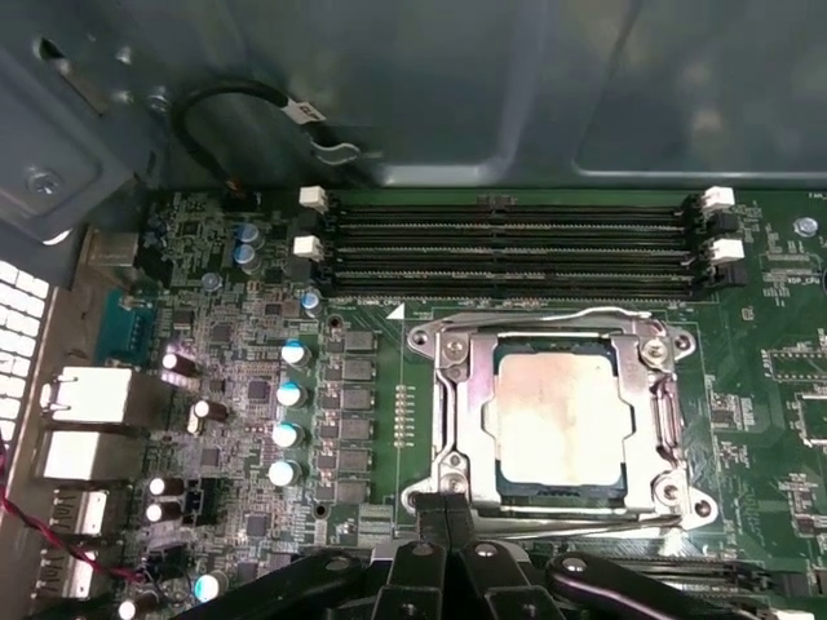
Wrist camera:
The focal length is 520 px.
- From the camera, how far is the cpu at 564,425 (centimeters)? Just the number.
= 16.9
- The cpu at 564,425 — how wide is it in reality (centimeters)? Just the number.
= 4.8
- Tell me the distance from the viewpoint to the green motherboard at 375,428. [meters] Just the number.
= 0.180
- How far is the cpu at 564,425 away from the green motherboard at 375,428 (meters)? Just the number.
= 0.064
